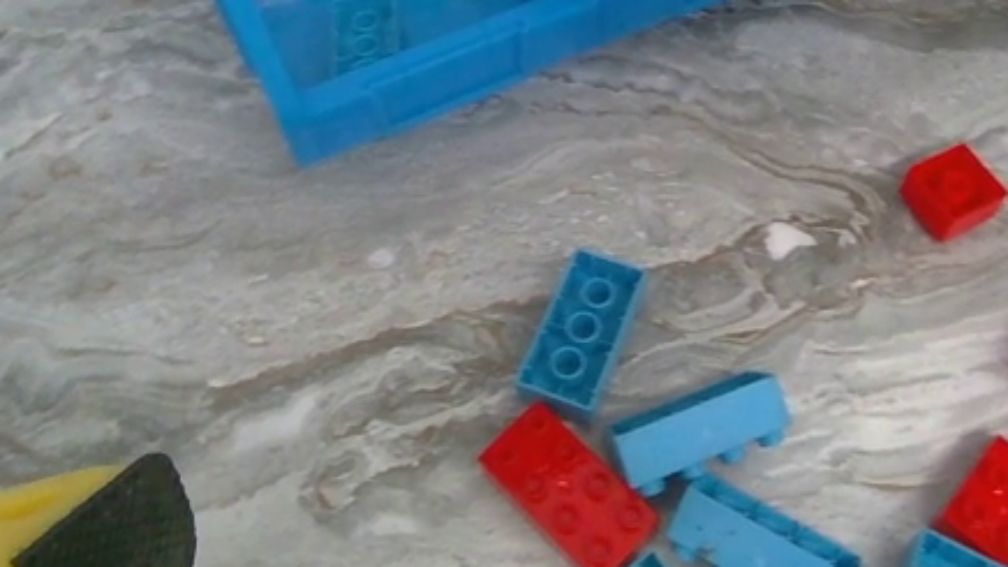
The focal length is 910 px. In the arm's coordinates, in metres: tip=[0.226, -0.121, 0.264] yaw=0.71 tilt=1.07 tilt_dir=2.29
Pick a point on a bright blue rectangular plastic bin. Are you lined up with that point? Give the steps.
Bright blue rectangular plastic bin: at (435, 82)
Where the gripper would land if lowered straight down: below the picture
Offset right in the picture ≈ -0.084 m
Offset up in the picture ≈ 0.243 m
Picture right, in the arm's axes = (cos(yaw), sin(yaw)) = (cos(0.71), sin(0.71)) = (0.758, 0.652)
Picture up, in the arm's axes = (-sin(yaw), cos(yaw)) = (-0.652, 0.758)
Move = offset right · picture right + offset up · picture up = -0.084 · (0.758, 0.652) + 0.243 · (-0.652, 0.758) = (-0.222, 0.129) m
New position = tip + move = (0.226, -0.121) + (-0.222, 0.129) = (0.004, 0.008) m
Length of the move = √((-0.222)² + 0.129²) = 0.257 m
Lined up (within 0.02 m)? 0.257 ≥ 0.02, so no
